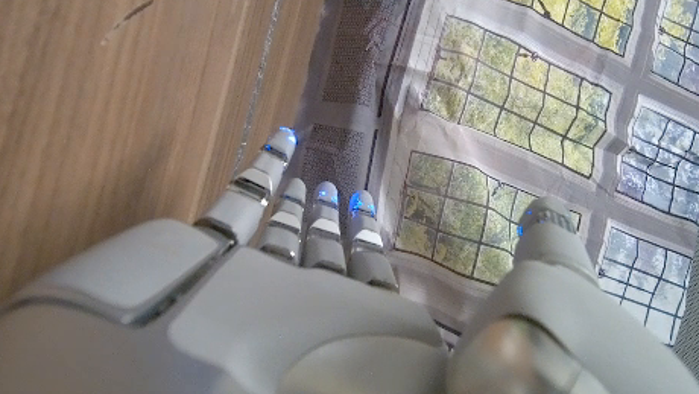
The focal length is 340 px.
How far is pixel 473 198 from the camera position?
53.7cm

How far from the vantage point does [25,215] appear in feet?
0.40

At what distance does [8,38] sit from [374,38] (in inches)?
20.77

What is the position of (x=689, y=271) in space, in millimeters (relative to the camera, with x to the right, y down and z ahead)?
(656, 132, 629)

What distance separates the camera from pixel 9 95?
10.7 centimetres

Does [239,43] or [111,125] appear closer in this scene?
[111,125]

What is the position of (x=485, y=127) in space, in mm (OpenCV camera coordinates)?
(231, -110, 561)

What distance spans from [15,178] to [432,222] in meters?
0.51

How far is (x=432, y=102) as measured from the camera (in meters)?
0.55

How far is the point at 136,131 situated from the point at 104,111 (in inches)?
0.97

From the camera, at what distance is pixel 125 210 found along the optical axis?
0.18 metres

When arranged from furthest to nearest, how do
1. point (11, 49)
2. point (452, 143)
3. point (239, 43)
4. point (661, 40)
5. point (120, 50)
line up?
point (661, 40) → point (452, 143) → point (239, 43) → point (120, 50) → point (11, 49)

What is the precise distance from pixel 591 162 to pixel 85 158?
723 millimetres

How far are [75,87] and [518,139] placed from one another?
596 millimetres

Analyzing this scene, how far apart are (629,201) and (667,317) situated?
0.22 m

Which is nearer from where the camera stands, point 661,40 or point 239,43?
point 239,43

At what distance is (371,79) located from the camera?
56.4 centimetres

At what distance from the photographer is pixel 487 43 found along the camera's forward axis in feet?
1.84

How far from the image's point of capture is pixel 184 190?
241 mm

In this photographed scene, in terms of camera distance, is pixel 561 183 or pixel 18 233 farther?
pixel 561 183

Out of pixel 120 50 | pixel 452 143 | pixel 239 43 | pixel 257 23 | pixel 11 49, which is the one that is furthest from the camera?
pixel 452 143

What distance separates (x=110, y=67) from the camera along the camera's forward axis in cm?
14.4

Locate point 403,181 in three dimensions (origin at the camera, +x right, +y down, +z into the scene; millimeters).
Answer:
(92, -24, 567)
